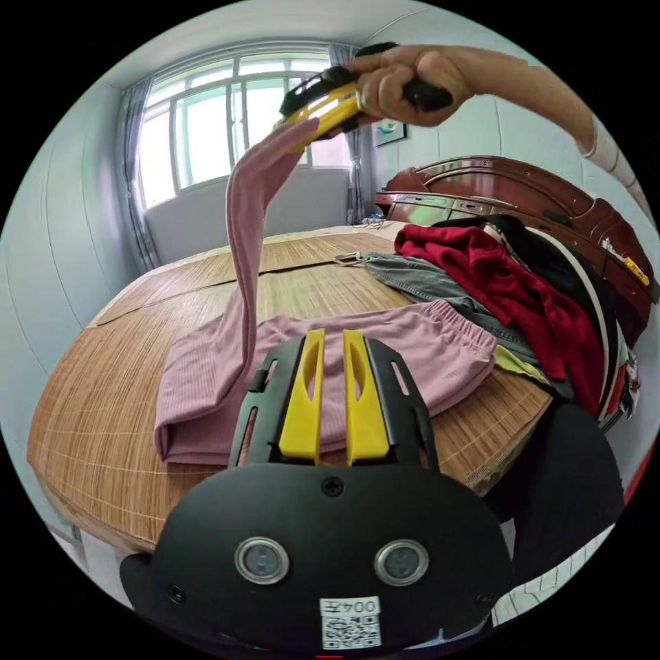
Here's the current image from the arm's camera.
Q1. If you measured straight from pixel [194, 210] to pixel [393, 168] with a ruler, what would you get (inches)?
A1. Somewhere around 89.8 in.

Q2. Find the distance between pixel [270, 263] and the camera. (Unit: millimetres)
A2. Somewhere near 830 mm.

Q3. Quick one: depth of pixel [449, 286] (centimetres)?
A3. Somewhere near 42.2 cm.

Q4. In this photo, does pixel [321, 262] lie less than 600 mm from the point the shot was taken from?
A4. No.

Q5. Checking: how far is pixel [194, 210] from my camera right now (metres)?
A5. Approximately 1.592 m.

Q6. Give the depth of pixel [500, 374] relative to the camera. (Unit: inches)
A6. Its depth is about 11.3 in.

